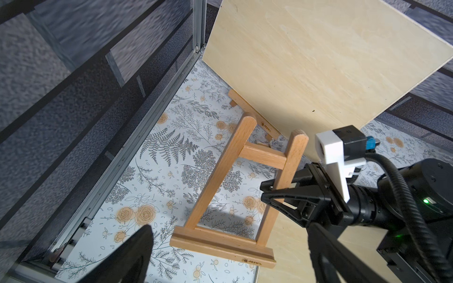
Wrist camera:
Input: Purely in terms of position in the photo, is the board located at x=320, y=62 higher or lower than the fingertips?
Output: higher
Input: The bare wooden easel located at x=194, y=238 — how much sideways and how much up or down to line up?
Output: 58 mm to the left / 169 mm down
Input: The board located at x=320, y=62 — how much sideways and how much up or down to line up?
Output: 198 mm to the right / 74 mm up
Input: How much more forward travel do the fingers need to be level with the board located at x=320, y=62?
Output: ~317 mm
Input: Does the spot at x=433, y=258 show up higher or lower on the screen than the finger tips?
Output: lower
